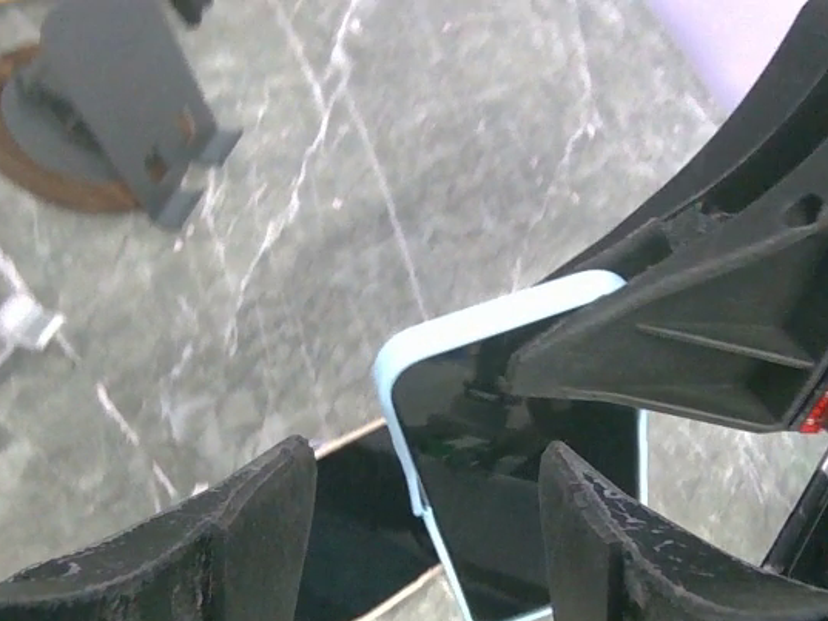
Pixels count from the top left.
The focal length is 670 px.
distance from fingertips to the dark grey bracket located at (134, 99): 23.4 centimeters
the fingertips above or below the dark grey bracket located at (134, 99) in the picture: below
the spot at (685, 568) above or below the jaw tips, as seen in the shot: below
